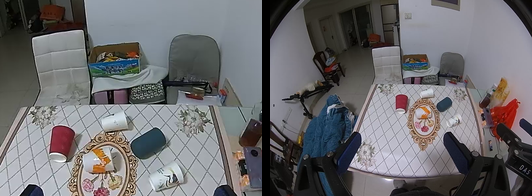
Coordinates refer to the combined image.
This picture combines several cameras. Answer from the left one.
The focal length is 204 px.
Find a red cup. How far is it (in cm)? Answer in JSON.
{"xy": [61, 143], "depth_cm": 65.5}
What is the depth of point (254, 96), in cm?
92.5
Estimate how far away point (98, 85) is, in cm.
139.4
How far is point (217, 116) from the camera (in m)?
0.802
